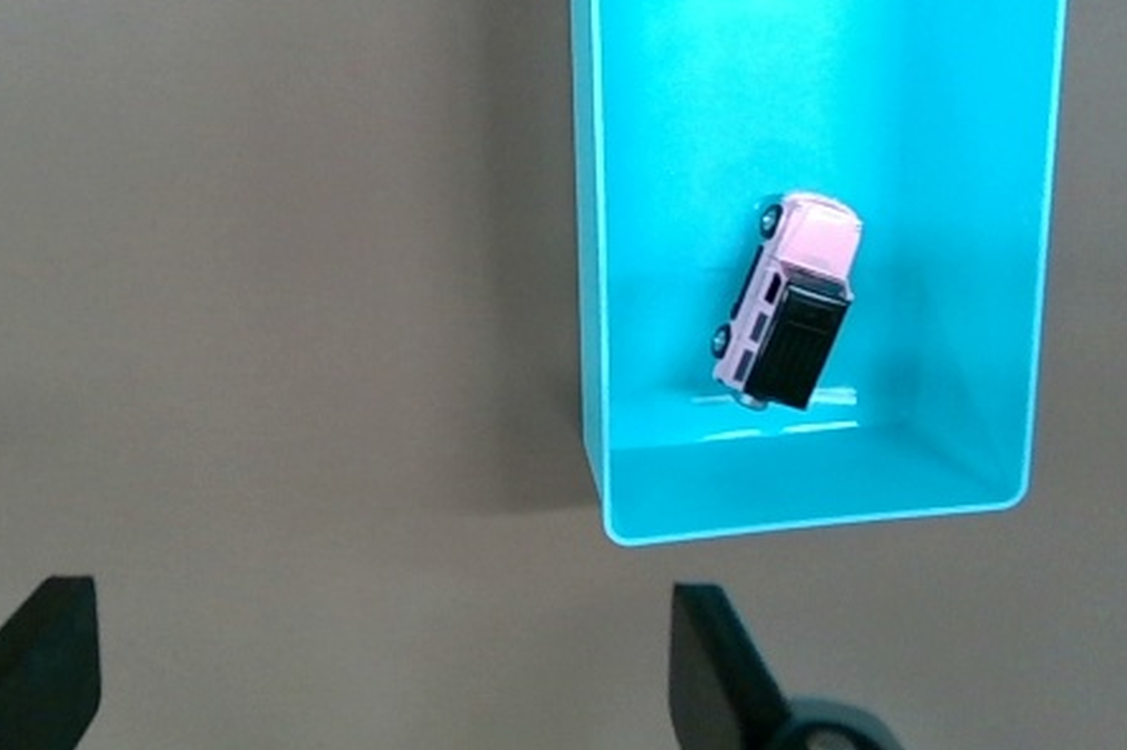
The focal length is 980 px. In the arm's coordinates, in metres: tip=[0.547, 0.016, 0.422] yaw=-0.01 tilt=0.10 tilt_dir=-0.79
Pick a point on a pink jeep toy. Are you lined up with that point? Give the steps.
Pink jeep toy: pixel (774, 344)
Where the gripper would land: (384, 220)
Offset right in the picture ≈ 0.223 m
Offset up in the picture ≈ -0.071 m
Picture right, in the arm's axes = (cos(yaw), sin(yaw)) = (cos(-0.01), sin(-0.01)) = (1.000, -0.010)
Picture up, in the arm's axes = (-sin(yaw), cos(yaw)) = (0.010, 1.000)
Move = offset right * picture right + offset up * picture up = 0.223 * (1.000, -0.010) + (-0.071) * (0.010, 1.000) = (0.222, -0.073) m
Target = tip + move = (0.547, 0.016) + (0.222, -0.073) = (0.769, -0.057) m
Distance to move = sqrt(0.222^2 + (-0.073)^2) = 0.234 m
Lined up (within 0.02 m)? 0.234 >= 0.02, so no
